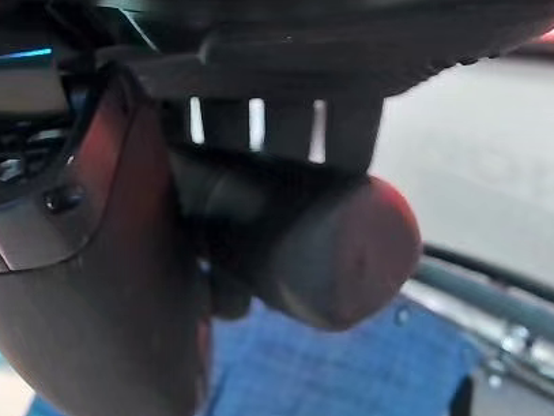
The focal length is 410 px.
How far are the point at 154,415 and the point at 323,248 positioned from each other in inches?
1.68

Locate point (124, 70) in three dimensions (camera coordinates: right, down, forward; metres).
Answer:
(-0.023, -0.020, 0.060)

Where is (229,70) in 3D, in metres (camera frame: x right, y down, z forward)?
(-0.008, -0.022, 0.066)

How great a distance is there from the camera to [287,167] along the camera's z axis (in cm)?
7.9

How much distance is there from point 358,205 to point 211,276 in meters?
0.033

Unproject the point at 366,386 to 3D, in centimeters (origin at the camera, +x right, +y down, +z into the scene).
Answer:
(6.9, 14.0, 32.1)

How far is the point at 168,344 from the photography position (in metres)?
0.068

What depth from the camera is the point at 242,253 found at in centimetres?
7.3

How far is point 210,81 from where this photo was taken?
73 mm

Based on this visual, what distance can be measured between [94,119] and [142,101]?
12 mm

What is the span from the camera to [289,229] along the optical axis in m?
0.068

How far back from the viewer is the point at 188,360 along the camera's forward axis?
0.073 m

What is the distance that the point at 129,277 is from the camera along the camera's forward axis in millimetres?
59

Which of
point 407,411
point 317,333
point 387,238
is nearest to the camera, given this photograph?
point 387,238

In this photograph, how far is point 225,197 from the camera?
79 millimetres

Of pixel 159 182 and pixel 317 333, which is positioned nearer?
pixel 159 182

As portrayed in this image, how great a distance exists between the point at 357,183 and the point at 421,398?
36.3 centimetres

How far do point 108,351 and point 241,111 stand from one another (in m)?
0.064

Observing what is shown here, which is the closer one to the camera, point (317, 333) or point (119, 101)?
point (119, 101)

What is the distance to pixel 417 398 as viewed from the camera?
366mm

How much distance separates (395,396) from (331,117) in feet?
1.047

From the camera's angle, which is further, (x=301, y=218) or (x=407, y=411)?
(x=407, y=411)

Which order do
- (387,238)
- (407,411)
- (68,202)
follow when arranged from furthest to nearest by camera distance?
(407,411) > (387,238) > (68,202)
